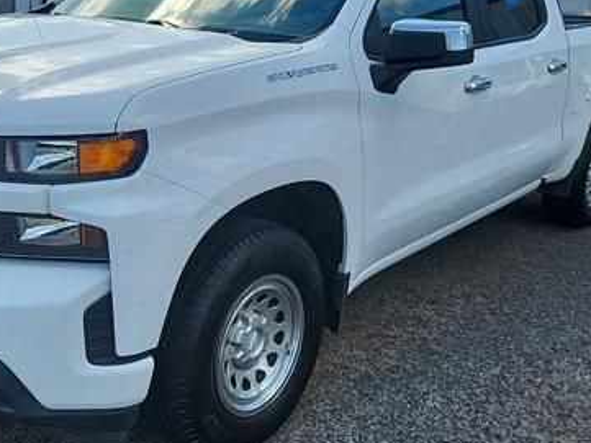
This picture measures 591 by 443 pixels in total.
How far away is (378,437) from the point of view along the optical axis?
3166 millimetres

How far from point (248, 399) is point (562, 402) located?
1.42 m

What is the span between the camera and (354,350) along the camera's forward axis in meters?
3.87

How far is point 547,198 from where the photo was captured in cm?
584

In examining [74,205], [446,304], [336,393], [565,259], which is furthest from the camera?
[565,259]

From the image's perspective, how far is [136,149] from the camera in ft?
7.35

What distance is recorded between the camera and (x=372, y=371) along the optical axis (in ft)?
12.1

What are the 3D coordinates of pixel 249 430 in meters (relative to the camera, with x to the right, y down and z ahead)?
(-0.16, 0.73, 2.89)

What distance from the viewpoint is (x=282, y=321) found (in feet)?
10.0

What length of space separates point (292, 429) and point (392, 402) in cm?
49

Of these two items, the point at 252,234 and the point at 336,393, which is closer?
the point at 252,234

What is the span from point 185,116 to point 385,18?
53.2 inches

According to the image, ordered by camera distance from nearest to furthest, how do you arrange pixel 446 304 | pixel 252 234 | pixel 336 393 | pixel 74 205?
pixel 74 205
pixel 252 234
pixel 336 393
pixel 446 304

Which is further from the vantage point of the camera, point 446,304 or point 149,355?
point 446,304

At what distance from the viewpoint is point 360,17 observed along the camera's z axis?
3174 millimetres

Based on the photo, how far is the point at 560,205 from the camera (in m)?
5.83

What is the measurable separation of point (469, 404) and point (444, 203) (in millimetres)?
945

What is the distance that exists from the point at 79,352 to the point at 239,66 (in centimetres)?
102

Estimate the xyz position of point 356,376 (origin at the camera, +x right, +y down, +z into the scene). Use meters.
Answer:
(0.26, 0.68, 3.62)

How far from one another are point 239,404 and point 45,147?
1.21m

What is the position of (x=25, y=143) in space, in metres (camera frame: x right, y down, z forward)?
(-0.74, -0.21, 2.15)

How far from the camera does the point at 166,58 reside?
2613 millimetres

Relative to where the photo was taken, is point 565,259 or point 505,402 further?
point 565,259
